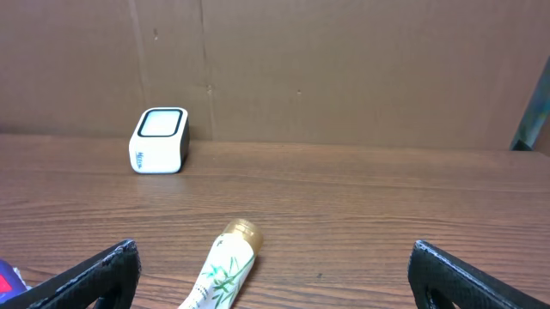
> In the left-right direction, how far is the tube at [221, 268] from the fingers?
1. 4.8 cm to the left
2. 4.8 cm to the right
1. 4.8 cm to the left
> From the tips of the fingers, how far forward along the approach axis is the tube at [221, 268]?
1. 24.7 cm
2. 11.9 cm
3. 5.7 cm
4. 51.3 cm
2. 11.9 cm
